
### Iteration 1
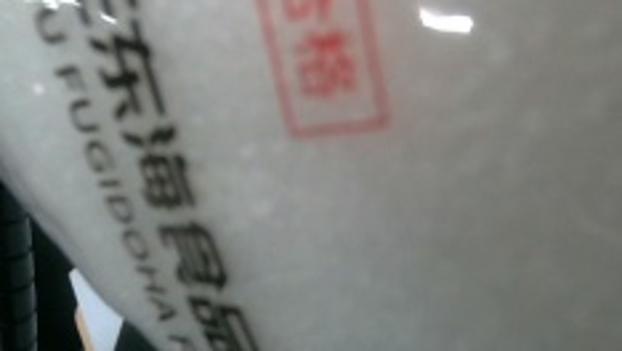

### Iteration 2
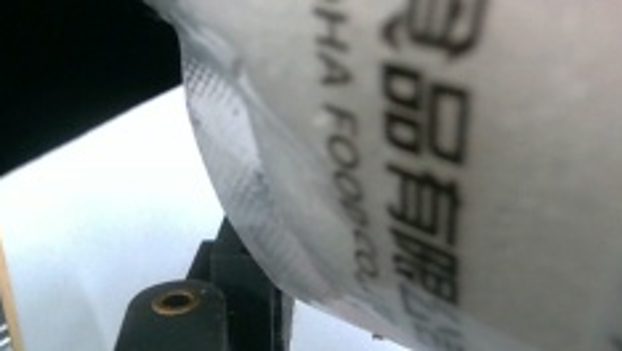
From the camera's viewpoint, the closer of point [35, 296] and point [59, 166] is point [35, 296].
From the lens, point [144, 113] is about 38cm away.
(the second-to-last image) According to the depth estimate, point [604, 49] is 4cm from the camera.
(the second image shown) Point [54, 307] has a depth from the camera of 28cm.
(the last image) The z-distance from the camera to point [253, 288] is 9cm.
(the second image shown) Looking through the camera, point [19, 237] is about 33cm away.
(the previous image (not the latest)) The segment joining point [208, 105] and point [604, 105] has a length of 3cm.
